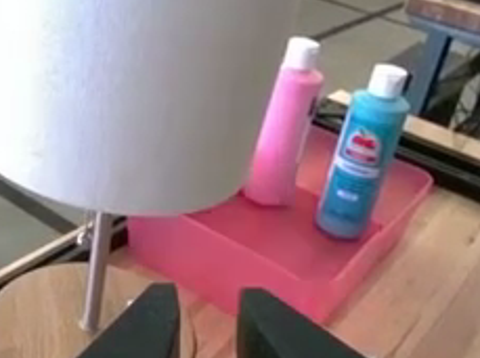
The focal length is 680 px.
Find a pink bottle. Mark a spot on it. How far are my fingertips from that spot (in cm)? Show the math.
Where the fingertips would meet: at (211, 329), depth: about 11.0 cm
Pink bottle: at (292, 109), depth: about 63.3 cm
Forward = object depth - fingertip depth = 63.3 - 11.0 = 52.3 cm
Right of the fingertips: about 12.4 cm
Down from the fingertips: about -11.3 cm
Total distance = sqrt(forward^2 + right^2 + down^2) = sqrt(52.3^2 + 12.4^2 + (-11.3)^2) = 54.9 cm
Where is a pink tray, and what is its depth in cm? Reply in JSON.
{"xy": [240, 260], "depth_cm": 50.5}
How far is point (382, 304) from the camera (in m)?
0.573
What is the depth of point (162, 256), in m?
0.562
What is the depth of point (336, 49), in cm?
402.9
